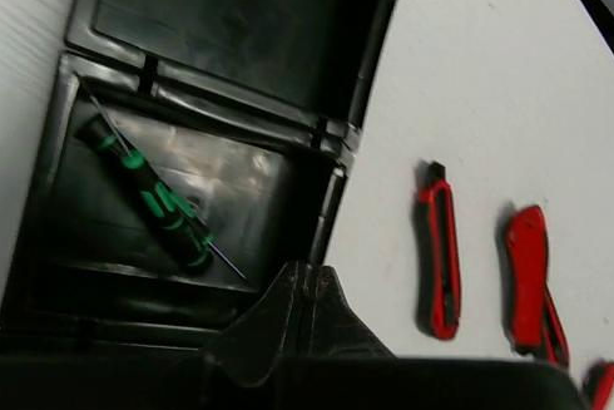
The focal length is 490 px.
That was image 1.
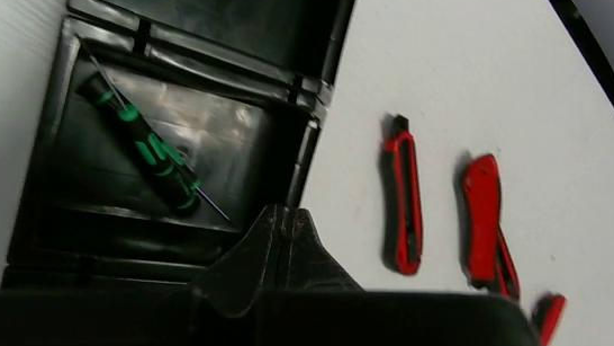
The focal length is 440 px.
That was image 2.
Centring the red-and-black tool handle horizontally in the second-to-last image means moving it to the left.
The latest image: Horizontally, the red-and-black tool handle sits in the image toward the right.
